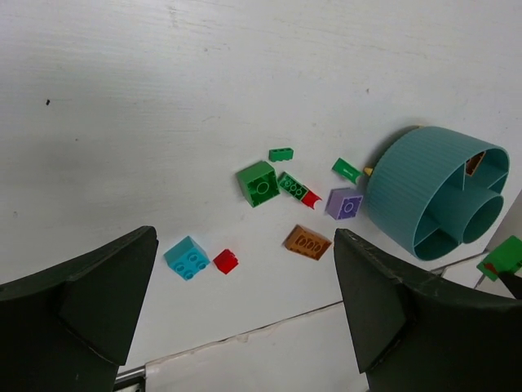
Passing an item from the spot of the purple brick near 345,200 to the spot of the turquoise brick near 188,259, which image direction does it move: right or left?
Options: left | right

left

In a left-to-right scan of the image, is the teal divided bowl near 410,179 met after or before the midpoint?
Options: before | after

after

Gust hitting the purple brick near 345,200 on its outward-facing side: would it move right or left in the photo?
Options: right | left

left

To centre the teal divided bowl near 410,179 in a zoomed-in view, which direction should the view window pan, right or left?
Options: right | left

right

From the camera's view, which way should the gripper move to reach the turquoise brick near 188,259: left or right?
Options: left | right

left

